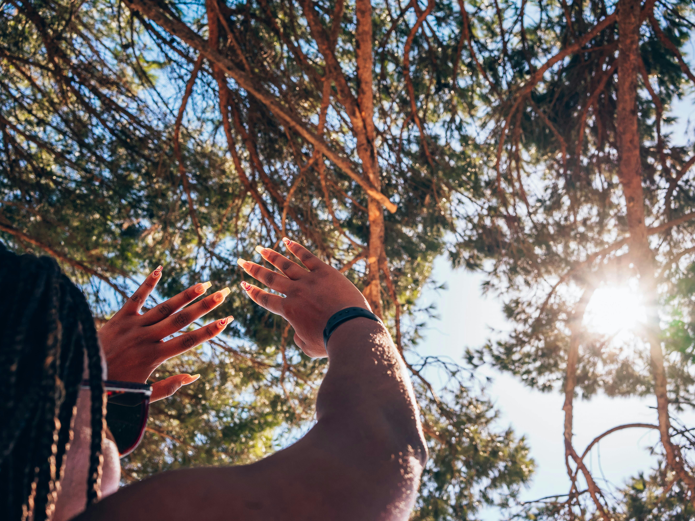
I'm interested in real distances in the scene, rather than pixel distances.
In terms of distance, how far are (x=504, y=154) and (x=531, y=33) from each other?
1038 mm

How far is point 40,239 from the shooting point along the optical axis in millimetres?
3281

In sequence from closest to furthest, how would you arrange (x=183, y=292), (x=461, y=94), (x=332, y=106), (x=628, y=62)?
1. (x=183, y=292)
2. (x=628, y=62)
3. (x=332, y=106)
4. (x=461, y=94)

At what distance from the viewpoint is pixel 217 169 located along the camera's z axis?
390cm

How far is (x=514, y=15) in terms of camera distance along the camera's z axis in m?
3.70

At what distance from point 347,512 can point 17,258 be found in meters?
0.60

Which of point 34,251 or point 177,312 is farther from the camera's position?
point 34,251

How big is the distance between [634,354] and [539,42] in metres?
2.87

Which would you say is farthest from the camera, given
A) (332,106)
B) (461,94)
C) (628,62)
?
(461,94)

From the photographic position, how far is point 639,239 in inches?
114

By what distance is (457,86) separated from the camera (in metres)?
3.84

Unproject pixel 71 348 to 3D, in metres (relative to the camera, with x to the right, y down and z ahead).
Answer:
(-0.38, 0.12, 0.66)

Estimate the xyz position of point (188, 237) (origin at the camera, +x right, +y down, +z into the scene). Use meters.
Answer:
(-1.36, -0.20, 4.06)

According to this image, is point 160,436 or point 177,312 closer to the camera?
point 177,312

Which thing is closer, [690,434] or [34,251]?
[690,434]

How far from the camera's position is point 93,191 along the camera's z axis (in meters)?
3.86

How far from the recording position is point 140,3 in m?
2.15

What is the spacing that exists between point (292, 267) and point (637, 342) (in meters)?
4.03

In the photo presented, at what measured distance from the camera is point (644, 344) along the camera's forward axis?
3.89m

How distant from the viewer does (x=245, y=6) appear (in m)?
3.33

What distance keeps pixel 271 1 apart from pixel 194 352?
9.62 ft

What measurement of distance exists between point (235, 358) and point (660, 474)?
3273mm

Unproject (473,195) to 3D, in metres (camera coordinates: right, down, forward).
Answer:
(1.07, -0.55, 3.93)
